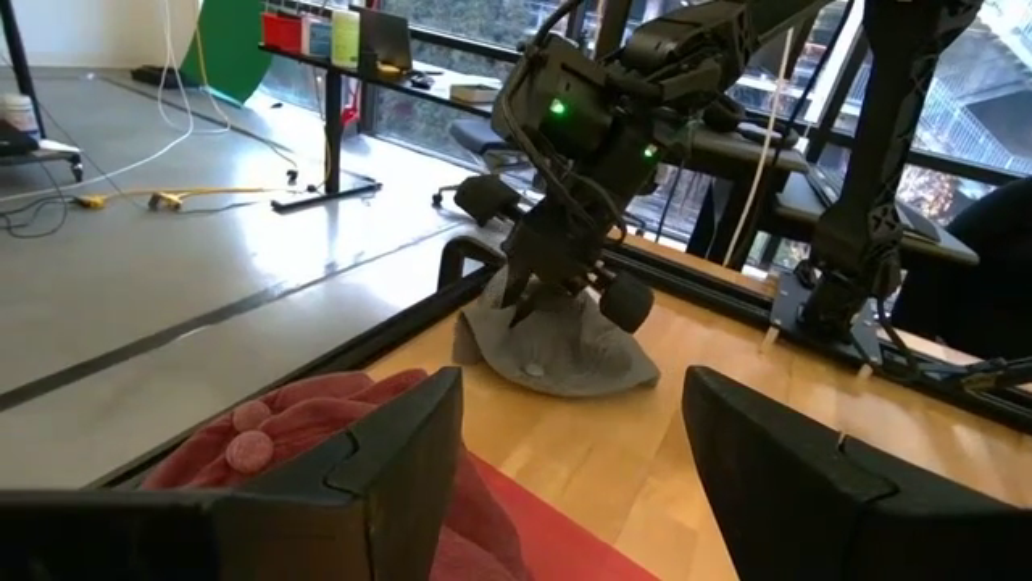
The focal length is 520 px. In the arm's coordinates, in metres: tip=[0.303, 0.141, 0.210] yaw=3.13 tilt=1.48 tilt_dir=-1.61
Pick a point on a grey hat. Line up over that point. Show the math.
Grey hat: pixel (565, 354)
Spot straight below the gripper: below the picture
Error right in the picture ≈ 0.071 m
Error up in the picture ≈ 0.328 m
Picture right, in the arm's axes = (cos(yaw), sin(yaw)) = (cos(3.13), sin(3.13)) = (-1.000, 0.012)
Picture up, in the arm's axes = (-sin(yaw), cos(yaw)) = (-0.012, -1.000)
Move = error right · picture right + error up · picture up = 0.071 · (-1.000, 0.012) + 0.328 · (-0.012, -1.000) = (-0.075, -0.327) m
Goal = tip + move = (0.303, 0.141) + (-0.075, -0.327) = (0.228, -0.186) m
Distance to move = √((-0.075)² + (-0.327)²) = 0.335 m
Already lined up (within 0.02 m)? 0.335 ≥ 0.02, so no
